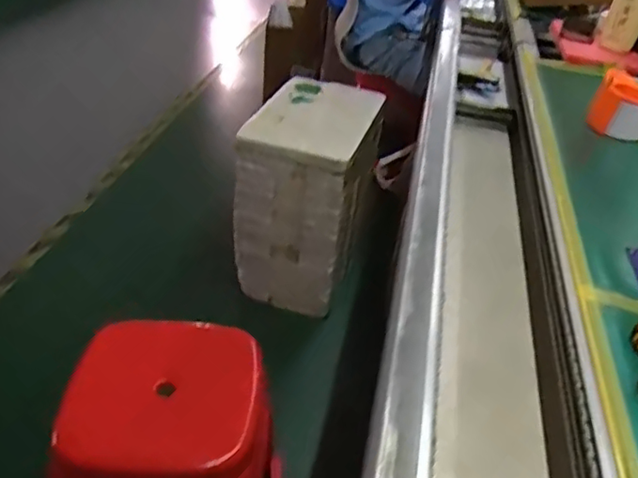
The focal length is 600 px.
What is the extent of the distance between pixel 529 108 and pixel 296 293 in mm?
761

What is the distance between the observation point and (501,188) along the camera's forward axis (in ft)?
4.175

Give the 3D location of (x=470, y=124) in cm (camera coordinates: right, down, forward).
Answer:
(31.7, -24.0, 125.7)

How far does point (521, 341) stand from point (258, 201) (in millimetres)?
900

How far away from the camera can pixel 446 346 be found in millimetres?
712

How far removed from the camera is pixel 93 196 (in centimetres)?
198.9

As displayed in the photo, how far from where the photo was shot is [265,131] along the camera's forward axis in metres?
1.424

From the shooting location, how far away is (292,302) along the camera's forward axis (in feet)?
5.239

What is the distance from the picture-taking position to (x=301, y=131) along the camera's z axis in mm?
1420

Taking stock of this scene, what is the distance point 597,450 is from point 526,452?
5.23 inches

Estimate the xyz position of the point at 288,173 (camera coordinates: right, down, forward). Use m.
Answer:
(-0.070, -0.154, 1.410)

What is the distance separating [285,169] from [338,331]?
467 mm

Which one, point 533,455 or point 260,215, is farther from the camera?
point 260,215

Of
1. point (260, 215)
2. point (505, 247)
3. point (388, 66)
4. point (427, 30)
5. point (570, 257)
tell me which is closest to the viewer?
point (570, 257)

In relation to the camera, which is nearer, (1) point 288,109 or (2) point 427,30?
(1) point 288,109

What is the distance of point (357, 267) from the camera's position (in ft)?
6.012

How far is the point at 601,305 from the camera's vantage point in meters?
0.621

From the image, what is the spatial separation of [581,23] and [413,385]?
138.3 cm

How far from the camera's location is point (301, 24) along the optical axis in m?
2.462

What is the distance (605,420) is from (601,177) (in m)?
0.679

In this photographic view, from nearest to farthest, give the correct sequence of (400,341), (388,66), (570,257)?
1. (400,341)
2. (570,257)
3. (388,66)

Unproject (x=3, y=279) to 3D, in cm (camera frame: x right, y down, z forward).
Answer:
(-83.9, 10.8, 160.5)

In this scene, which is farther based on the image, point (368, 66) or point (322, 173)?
point (368, 66)
